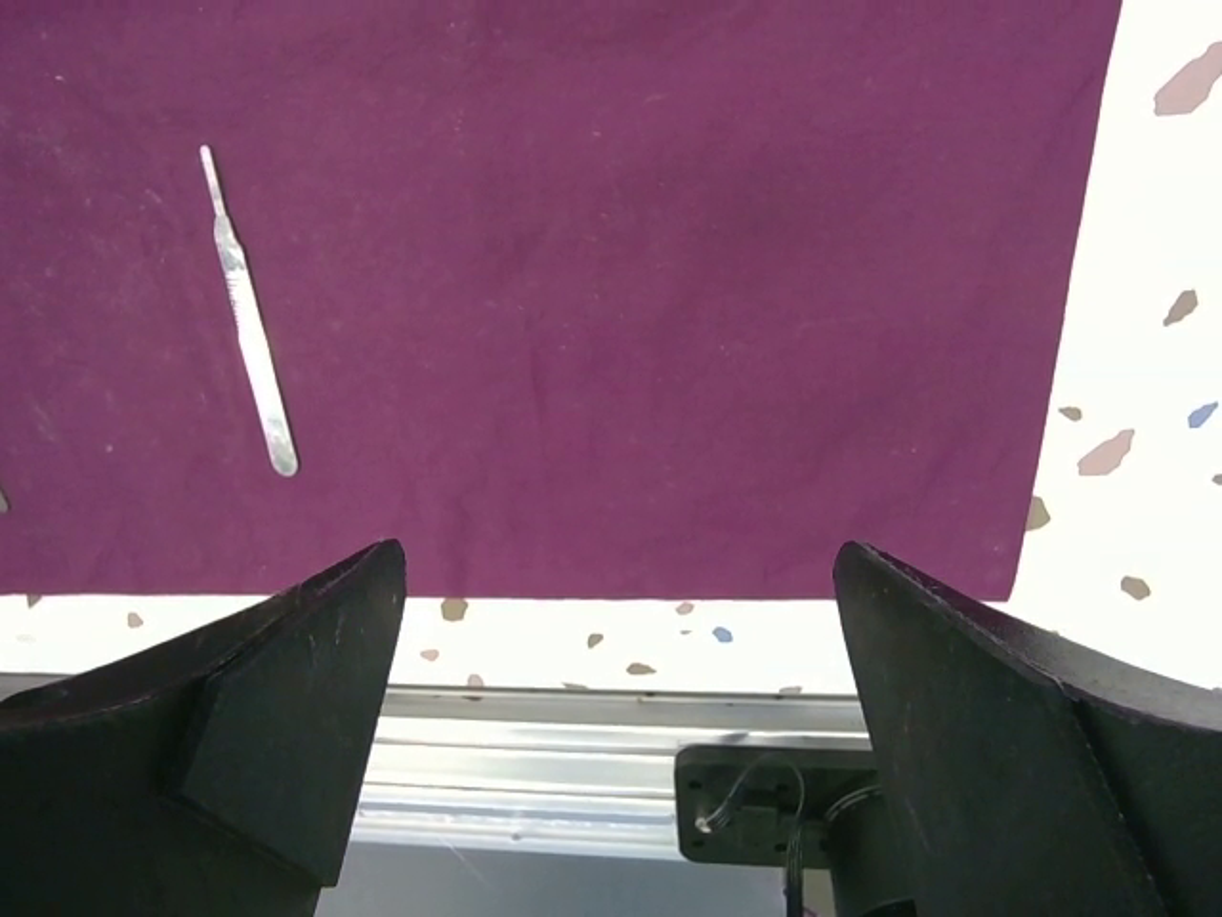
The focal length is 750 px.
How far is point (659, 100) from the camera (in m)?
0.23
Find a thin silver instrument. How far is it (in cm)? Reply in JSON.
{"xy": [252, 339], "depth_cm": 28.4}
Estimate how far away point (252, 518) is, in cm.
32.2
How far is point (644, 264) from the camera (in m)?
0.25
